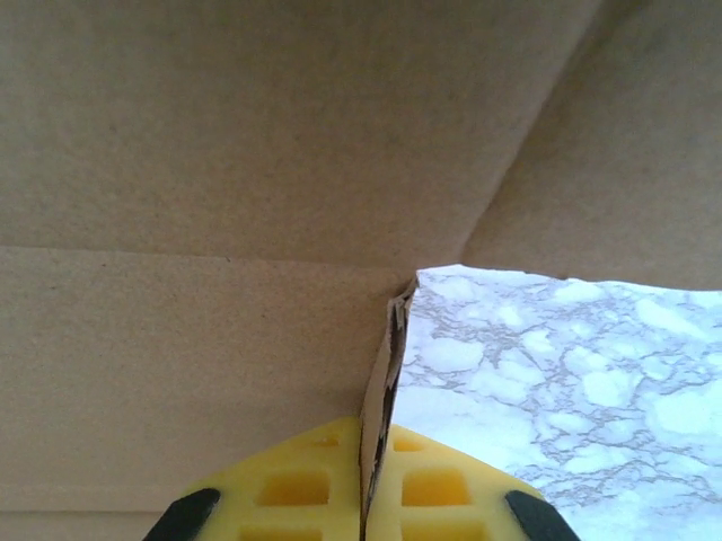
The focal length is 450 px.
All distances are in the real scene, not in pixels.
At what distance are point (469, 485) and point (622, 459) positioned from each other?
0.23 metres

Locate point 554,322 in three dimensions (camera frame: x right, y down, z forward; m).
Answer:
(0.129, 0.032, 0.294)

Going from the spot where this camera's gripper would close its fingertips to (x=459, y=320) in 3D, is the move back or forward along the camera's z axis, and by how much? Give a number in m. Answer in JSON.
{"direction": "forward", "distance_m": 0.201}

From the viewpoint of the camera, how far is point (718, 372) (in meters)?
0.27

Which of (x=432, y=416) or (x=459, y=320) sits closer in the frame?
(x=432, y=416)

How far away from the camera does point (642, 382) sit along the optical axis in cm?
27.0

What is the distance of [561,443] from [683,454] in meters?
0.07

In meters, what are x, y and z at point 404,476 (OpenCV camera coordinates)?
(0.007, 0.032, 0.071)

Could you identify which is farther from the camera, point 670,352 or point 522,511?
point 670,352

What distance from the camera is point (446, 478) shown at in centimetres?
7.0

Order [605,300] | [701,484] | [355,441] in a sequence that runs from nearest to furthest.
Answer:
[355,441] → [701,484] → [605,300]

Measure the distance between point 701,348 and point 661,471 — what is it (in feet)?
0.30

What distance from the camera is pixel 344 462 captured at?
73mm

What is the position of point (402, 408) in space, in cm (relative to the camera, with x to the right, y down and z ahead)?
(2.4, 7.9, 26.0)

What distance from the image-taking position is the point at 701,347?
28.4 cm

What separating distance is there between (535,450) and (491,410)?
0.101 ft

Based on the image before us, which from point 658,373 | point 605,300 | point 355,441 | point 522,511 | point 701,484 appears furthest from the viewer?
point 605,300

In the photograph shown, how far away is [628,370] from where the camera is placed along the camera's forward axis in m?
0.28

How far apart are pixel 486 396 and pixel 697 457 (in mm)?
118

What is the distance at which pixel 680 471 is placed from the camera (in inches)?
9.48

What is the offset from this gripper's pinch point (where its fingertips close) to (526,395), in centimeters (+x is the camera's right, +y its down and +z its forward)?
(9.9, 3.6, 17.2)

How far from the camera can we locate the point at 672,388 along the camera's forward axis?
0.27 metres

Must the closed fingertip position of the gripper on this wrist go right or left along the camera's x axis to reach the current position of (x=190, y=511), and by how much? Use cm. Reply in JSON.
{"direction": "left", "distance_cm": 2.3}

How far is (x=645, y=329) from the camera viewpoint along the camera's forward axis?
291 mm

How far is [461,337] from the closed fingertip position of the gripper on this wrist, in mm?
204

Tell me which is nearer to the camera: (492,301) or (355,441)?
(355,441)

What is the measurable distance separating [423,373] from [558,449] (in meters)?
0.09
